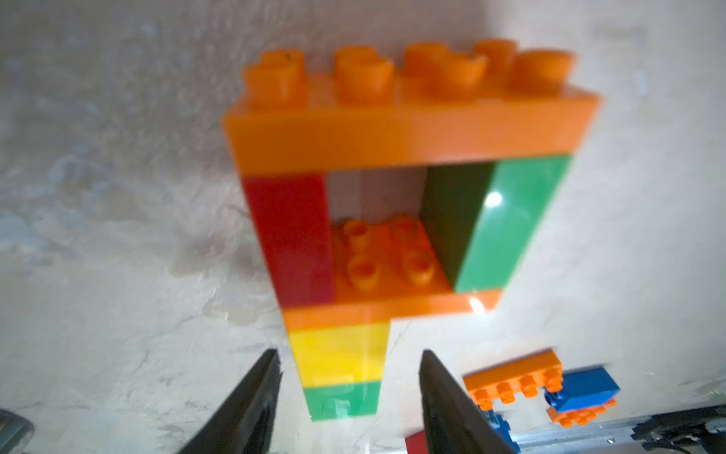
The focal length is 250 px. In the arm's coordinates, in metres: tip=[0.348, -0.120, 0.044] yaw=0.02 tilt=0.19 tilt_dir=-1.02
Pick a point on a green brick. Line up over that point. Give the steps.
Green brick: at (341, 401)
Spot straight below the gripper: (351, 364)
Error right in the image ≈ -0.004 m
Error up in the image ≈ -0.025 m
Image right, in the arm's axes = (cos(yaw), sin(yaw)) = (cos(0.02), sin(0.02)) = (1.000, 0.020)
Image up, in the arm's axes = (-sin(yaw), cos(yaw)) = (-0.020, 1.000)
Move = error right × image right + error up × image up = -0.004 × (1.000, 0.020) + (-0.025) × (-0.020, 1.000) = (-0.004, -0.025) m
Target = tip + move = (0.348, -0.120) + (-0.004, -0.025) = (0.344, -0.145) m
Length of the move = √((-0.004)² + (-0.025)²) = 0.025 m
Lined up to begin with (within 0.02 m)? 0.025 ≥ 0.02, so no
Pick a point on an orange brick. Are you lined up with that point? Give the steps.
Orange brick: at (533, 372)
Spot straight below the gripper: (351, 364)
Error right in the image ≈ 0.125 m
Error up in the image ≈ -0.082 m
Image right, in the arm's axes = (cos(yaw), sin(yaw)) = (cos(0.02), sin(0.02)) = (1.000, 0.020)
Image up, in the arm's axes = (-sin(yaw), cos(yaw)) = (-0.020, 1.000)
Move = error right × image right + error up × image up = 0.125 × (1.000, 0.020) + (-0.082) × (-0.020, 1.000) = (0.127, -0.080) m
Target = tip + move = (0.348, -0.120) + (0.127, -0.080) = (0.475, -0.200) m
Length of the move = √(0.127² + (-0.080)²) = 0.150 m
Lined up (within 0.02 m)? 0.150 ≥ 0.02, so no
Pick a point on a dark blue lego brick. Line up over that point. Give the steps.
Dark blue lego brick: at (591, 386)
Spot straight below the gripper: (351, 364)
Error right in the image ≈ 0.189 m
Error up in the image ≈ -0.117 m
Image right, in the arm's axes = (cos(yaw), sin(yaw)) = (cos(0.02), sin(0.02)) = (1.000, 0.020)
Image up, in the arm's axes = (-sin(yaw), cos(yaw)) = (-0.020, 1.000)
Move = error right × image right + error up × image up = 0.189 × (1.000, 0.020) + (-0.117) × (-0.020, 1.000) = (0.191, -0.113) m
Target = tip + move = (0.348, -0.120) + (0.191, -0.113) = (0.539, -0.233) m
Length of the move = √(0.191² + (-0.113)²) = 0.222 m
Lined up to begin with (within 0.02 m)? 0.222 ≥ 0.02, so no
